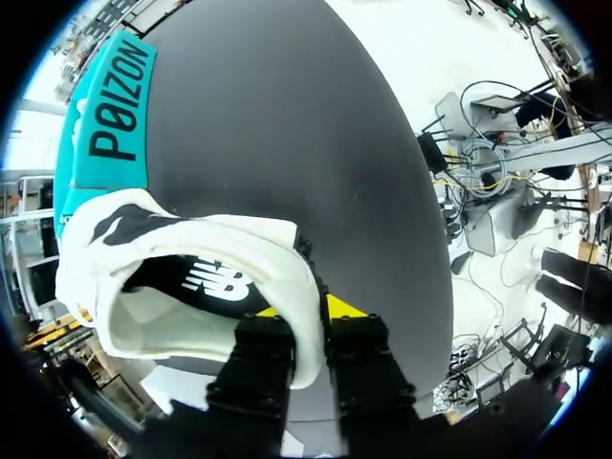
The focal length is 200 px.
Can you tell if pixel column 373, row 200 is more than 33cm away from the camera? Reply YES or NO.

NO

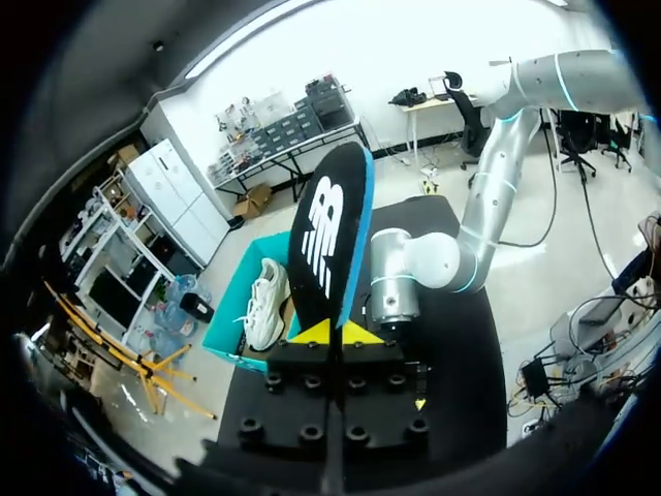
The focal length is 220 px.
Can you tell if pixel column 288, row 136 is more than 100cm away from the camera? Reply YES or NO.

YES

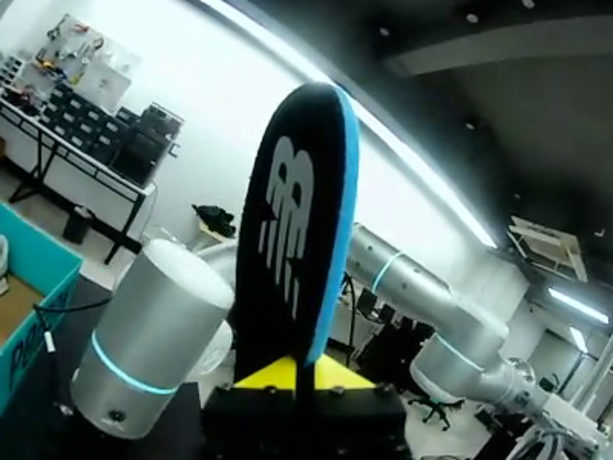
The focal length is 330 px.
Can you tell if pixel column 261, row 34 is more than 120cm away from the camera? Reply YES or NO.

YES

